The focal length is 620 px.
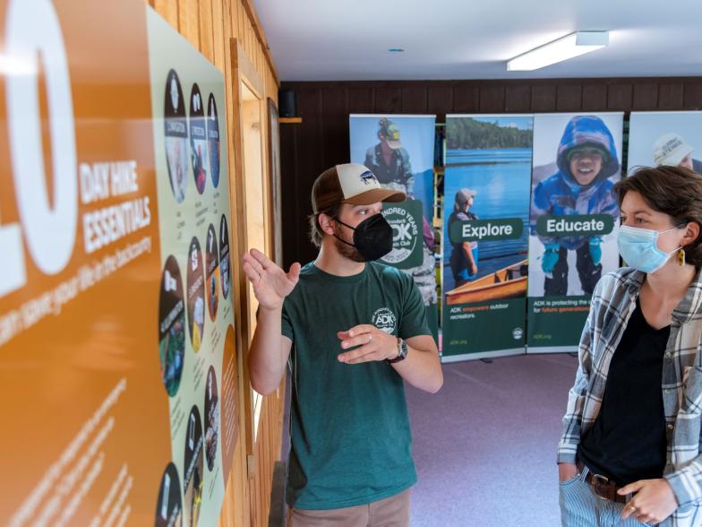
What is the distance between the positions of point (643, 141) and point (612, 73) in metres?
0.68

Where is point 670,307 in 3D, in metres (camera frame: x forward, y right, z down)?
(1.76, 0.90, 0.12)

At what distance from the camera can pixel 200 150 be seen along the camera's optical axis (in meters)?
1.10

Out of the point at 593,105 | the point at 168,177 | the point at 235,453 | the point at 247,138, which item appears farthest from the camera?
the point at 593,105

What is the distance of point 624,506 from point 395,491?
24.4 inches

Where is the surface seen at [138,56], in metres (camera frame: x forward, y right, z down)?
(0.72, -0.25, -0.24)

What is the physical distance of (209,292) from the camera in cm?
120

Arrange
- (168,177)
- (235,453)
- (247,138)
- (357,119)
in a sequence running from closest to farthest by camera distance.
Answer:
(168,177) < (235,453) < (247,138) < (357,119)

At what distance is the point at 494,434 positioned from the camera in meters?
4.23

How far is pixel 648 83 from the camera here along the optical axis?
241 inches

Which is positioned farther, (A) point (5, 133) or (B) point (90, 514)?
(B) point (90, 514)

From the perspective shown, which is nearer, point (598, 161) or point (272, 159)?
point (272, 159)

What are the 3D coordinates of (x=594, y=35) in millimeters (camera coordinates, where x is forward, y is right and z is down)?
(3539, 1378, -1289)

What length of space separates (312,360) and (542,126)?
176 inches

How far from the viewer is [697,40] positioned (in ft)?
12.9

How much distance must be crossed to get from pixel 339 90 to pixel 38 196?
18.1 ft

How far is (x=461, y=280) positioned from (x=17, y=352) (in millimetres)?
5247

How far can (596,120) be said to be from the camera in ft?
18.2

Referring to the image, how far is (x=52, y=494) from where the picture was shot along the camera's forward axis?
461mm

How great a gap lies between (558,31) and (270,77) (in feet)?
6.07

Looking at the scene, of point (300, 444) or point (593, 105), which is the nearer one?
point (300, 444)

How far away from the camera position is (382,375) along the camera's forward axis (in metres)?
1.72

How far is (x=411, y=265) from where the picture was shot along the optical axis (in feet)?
17.6
